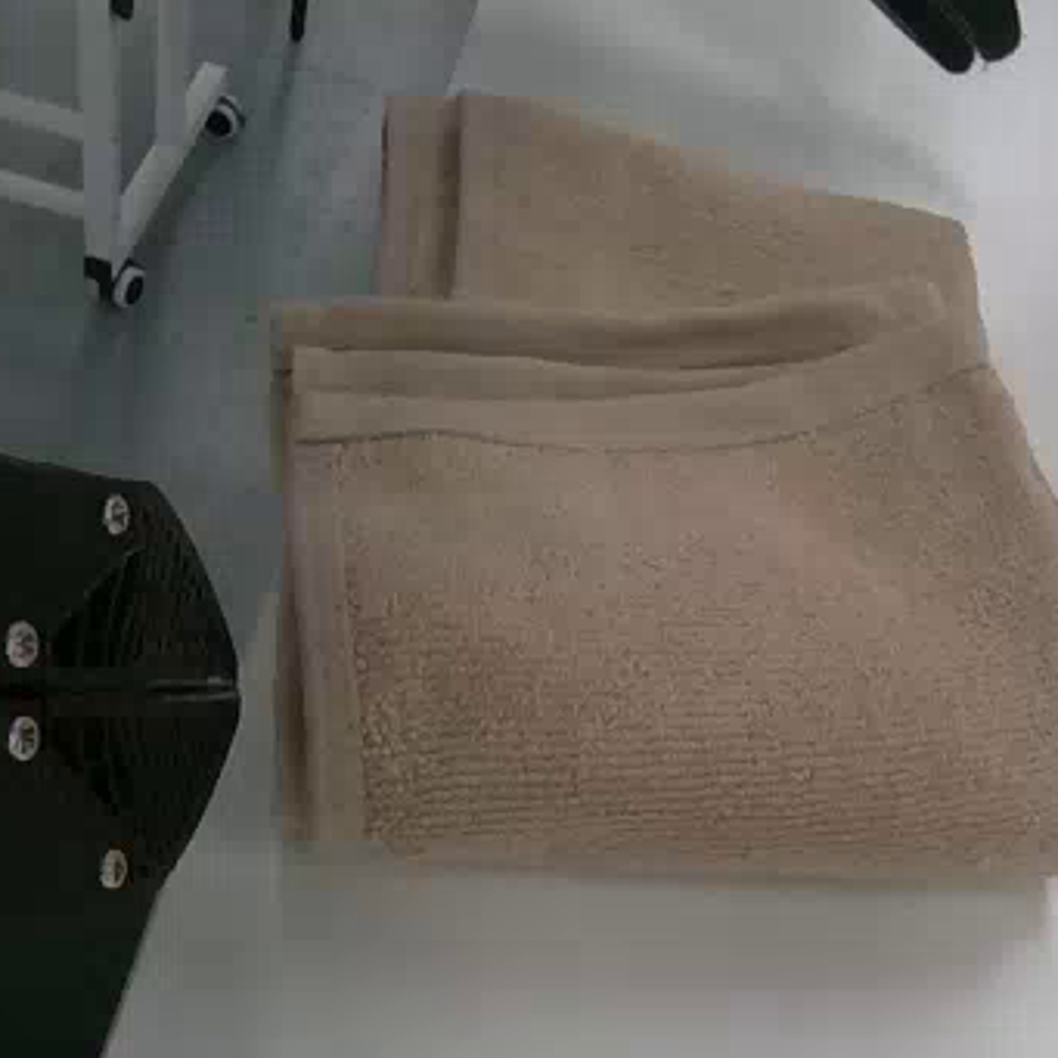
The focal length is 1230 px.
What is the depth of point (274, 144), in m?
1.74
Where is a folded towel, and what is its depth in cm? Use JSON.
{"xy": [693, 634], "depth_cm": 24.0}
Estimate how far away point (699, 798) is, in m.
0.23
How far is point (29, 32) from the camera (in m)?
1.76
